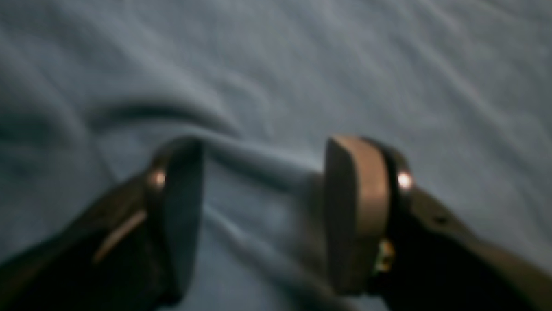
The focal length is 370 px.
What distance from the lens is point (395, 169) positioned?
0.087m

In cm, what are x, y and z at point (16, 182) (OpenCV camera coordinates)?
(-7.2, 0.7, 10.1)

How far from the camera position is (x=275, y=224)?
0.121 m

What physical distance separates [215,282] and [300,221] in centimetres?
3.3

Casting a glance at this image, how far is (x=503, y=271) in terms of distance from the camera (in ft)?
0.205

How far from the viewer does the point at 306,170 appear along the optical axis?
125 mm

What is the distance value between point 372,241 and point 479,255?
2.5 cm

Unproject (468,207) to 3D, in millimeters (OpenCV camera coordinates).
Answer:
(79, 22, 153)

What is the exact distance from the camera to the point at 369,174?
0.282 ft

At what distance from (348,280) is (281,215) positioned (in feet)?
0.120

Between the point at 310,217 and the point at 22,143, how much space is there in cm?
8.8

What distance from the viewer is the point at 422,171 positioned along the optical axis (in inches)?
5.88

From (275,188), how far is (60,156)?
6.5cm

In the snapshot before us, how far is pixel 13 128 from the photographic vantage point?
0.103 metres

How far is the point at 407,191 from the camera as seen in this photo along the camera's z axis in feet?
0.276

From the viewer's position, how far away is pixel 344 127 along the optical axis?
0.141m

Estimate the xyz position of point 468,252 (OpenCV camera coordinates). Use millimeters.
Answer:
(35, 18, 68)
